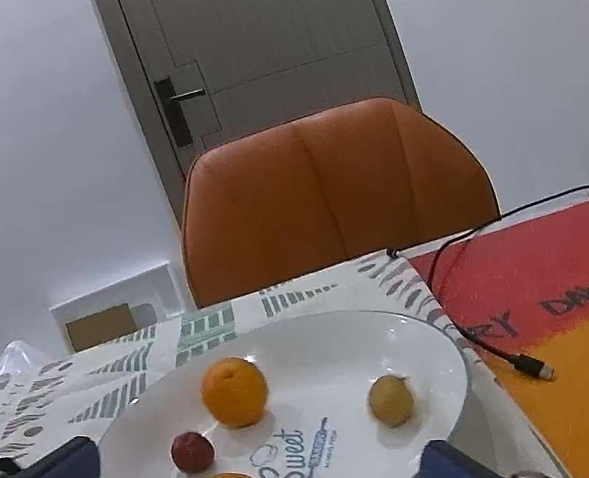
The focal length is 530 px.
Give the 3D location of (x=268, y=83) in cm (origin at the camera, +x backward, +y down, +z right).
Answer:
(-168.6, -50.8, -7.9)

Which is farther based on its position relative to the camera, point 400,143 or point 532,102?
point 532,102

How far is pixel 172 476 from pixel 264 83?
5.070 feet

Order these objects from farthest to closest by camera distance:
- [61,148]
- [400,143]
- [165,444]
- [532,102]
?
[61,148]
[532,102]
[400,143]
[165,444]

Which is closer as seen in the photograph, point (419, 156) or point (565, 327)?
point (565, 327)

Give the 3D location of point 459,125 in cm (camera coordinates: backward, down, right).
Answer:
(-149.6, -34.2, 48.4)

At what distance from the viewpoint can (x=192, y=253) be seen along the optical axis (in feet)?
2.393

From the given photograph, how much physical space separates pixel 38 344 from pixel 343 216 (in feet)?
4.656

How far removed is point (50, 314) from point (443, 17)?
1592 millimetres

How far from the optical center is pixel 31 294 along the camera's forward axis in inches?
67.86

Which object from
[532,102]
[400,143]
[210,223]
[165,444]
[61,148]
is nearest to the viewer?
[165,444]

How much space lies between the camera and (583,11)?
770 mm

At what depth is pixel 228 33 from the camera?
1.640 metres

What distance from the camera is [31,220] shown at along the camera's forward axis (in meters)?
1.678

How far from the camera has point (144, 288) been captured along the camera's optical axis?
5.731 feet

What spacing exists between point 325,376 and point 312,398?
17 millimetres

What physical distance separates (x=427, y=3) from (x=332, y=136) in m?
0.803

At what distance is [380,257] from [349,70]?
130.0cm

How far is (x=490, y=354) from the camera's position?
0.321 m

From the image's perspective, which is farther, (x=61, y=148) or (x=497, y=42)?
(x=61, y=148)

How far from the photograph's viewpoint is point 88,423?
0.381 meters

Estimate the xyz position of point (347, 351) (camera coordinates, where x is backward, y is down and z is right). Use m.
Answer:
(-0.329, 0.070, 0.034)

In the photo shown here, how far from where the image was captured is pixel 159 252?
1752 millimetres
